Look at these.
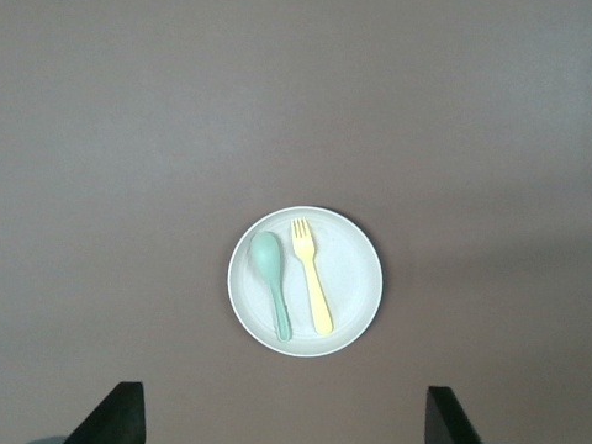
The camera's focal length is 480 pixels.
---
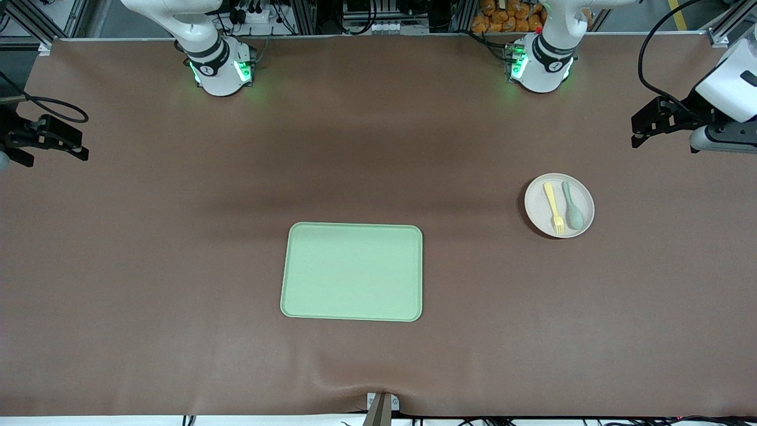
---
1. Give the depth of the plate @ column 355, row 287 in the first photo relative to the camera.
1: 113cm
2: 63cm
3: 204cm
2: 63cm
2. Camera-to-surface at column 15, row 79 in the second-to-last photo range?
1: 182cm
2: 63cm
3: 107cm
2: 63cm
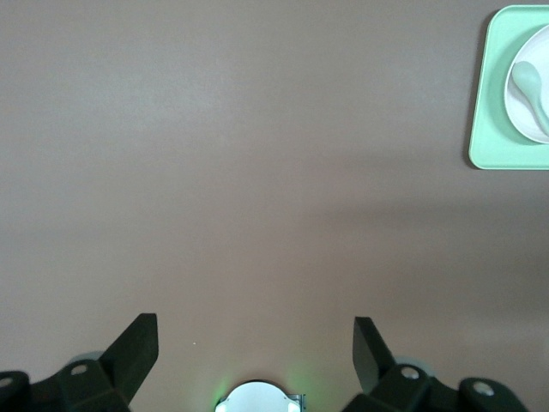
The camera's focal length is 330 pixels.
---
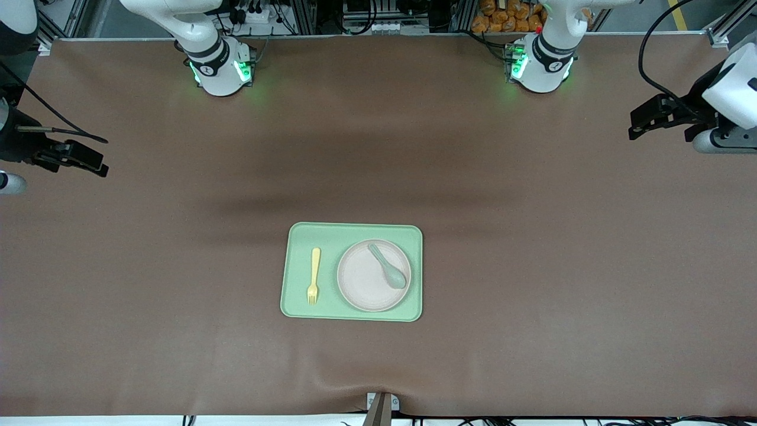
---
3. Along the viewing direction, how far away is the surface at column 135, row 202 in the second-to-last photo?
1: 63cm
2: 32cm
1: 63cm
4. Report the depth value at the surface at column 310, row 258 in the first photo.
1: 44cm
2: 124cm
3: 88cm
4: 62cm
4: 62cm
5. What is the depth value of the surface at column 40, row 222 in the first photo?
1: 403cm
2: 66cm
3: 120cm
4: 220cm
2: 66cm
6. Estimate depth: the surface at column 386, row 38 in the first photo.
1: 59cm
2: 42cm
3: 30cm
1: 59cm
